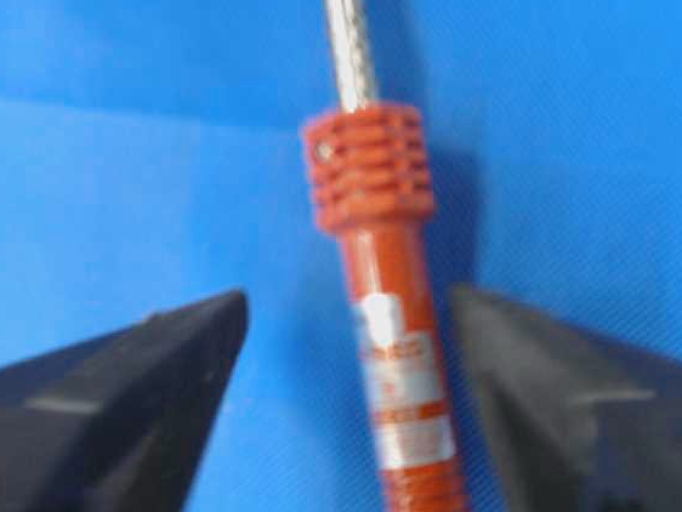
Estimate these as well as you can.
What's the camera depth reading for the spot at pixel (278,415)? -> 172 millimeters
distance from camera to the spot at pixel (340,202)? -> 147 millimeters
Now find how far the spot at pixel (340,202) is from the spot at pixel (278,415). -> 53 millimeters
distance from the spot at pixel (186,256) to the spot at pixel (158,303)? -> 13 millimeters
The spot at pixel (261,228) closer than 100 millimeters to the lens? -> no
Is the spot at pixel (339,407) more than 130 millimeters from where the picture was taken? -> yes
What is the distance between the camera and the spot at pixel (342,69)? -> 155 millimeters
